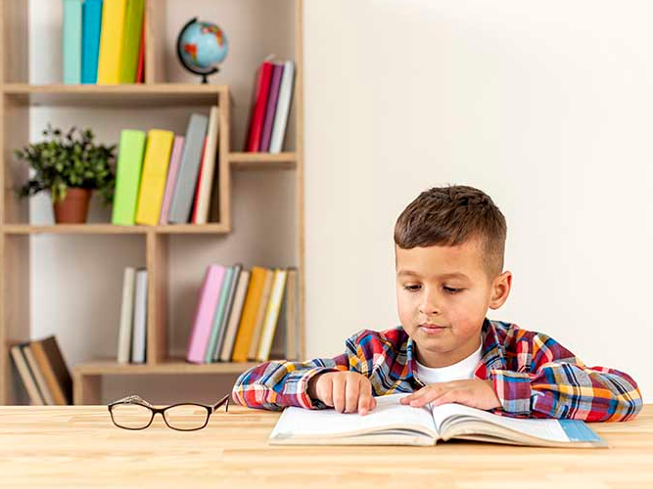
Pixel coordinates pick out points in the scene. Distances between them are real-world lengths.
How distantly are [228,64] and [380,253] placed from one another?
0.77 m

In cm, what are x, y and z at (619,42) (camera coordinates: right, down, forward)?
(80, -55, 249)

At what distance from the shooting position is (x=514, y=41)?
2523 millimetres

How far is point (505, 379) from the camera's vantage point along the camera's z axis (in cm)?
120

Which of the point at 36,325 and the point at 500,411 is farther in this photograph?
the point at 36,325

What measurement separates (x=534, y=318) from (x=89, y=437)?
64.3 inches

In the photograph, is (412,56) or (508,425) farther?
(412,56)

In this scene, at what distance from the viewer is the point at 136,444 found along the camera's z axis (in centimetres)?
106

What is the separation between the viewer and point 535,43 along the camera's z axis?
2517 millimetres

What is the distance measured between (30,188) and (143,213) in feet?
1.10

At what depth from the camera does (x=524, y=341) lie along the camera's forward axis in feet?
4.77

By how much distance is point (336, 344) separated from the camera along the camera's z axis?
2.53m

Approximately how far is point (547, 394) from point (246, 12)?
190cm

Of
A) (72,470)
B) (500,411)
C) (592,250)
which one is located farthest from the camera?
(592,250)

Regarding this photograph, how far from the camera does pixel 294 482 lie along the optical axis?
885 mm

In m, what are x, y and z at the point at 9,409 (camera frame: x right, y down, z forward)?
(-0.46, 0.24, 1.33)

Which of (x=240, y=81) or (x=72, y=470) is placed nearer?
(x=72, y=470)

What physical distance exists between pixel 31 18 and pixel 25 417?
184cm

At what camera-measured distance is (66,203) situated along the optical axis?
102 inches

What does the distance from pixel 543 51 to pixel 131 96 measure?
45.4 inches

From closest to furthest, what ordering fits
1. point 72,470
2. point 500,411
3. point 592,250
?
point 72,470 → point 500,411 → point 592,250

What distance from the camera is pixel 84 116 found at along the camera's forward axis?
110 inches

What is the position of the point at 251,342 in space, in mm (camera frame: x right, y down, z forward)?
(-212, 276, 2575)
